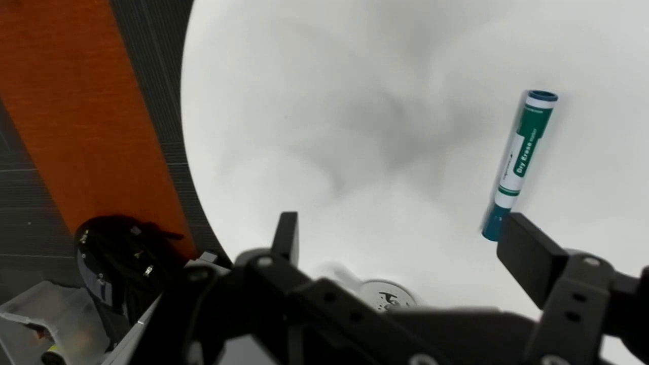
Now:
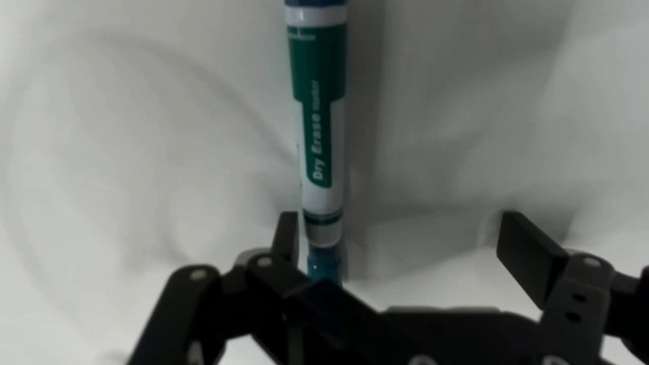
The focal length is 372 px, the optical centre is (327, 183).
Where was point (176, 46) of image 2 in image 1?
[456, 104]
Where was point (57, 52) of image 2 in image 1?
[396, 99]
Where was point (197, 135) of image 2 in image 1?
[447, 144]
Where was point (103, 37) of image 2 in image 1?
[422, 96]
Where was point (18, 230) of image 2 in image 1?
[321, 181]
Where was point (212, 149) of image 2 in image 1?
[451, 152]
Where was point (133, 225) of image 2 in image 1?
[388, 186]
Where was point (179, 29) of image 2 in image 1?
[461, 98]
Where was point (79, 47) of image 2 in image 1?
[409, 99]
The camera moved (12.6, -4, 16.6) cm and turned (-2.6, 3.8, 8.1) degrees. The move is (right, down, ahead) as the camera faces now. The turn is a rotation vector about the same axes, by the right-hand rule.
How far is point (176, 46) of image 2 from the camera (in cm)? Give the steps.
Match in image 1: (456, 104)
Lens distortion: small
With the camera's turn undone = (456, 104) rotated by (2.6, -3.8, -8.1) degrees = (417, 72)
Parallax in x = 417 - 176 = 241 px
Pixels from centre = 417 - 327 = 90 px
Depth = (focal length * move right - pixels from centre * move ahead) / parallax = (372 * 12.6 - 90 * 16.6) / 241 = (4687.2 - 1494) / 241 = 3193.2 / 241 = 13.2 cm
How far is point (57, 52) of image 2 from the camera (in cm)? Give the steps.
Match in image 1: (396, 99)
Lens distortion: small
With the camera's turn undone = (396, 99) rotated by (2.6, -3.8, -8.1) degrees = (358, 75)
Parallax in x = 358 - 57 = 301 px
Pixels from centre = 358 - 327 = 31 px
Depth = (focal length * move right - pixels from centre * move ahead) / parallax = (372 * 12.6 - 31 * 16.6) / 301 = (4687.2 - 514.6) / 301 = 4172.6 / 301 = 13.9 cm
